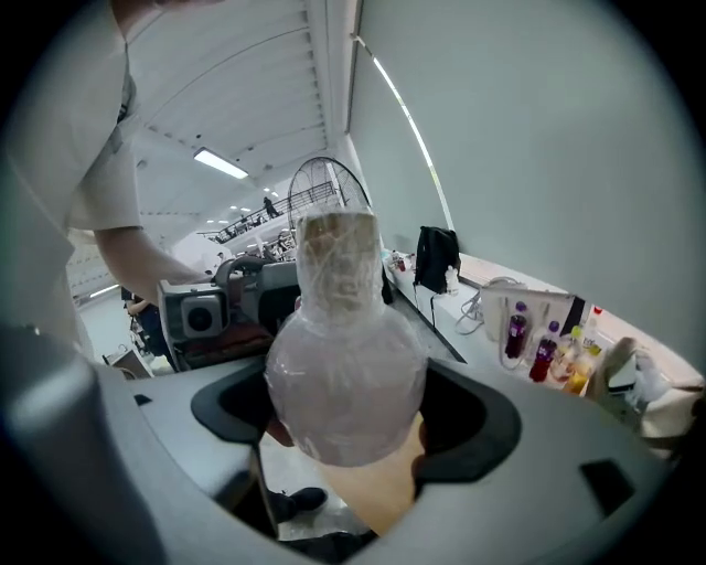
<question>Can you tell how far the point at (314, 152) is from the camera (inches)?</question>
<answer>133.8 in</answer>
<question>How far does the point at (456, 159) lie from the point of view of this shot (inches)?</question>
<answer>28.1 in</answer>
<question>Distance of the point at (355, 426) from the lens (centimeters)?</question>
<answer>6.8 cm</answer>
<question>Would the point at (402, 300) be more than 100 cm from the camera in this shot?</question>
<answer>yes</answer>
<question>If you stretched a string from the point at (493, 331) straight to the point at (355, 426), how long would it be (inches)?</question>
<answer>33.0 in</answer>
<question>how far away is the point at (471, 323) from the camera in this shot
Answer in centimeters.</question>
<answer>76.3 cm</answer>
